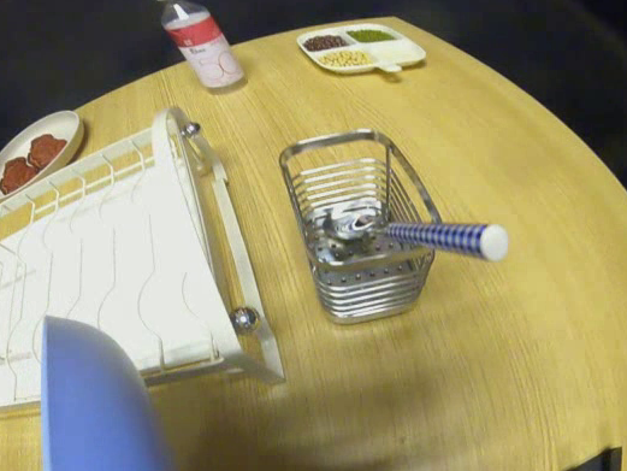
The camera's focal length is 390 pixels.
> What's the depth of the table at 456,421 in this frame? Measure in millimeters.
210 millimeters from the camera.
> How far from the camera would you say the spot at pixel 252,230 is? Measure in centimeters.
It's about 32.4 centimeters away.
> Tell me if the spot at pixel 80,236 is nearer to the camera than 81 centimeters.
Yep.
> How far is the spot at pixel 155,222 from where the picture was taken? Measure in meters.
Its depth is about 0.339 meters.
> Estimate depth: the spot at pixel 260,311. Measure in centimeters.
That's 27.2 centimeters.
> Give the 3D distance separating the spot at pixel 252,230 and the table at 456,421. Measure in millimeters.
The distance is about 224 millimeters.
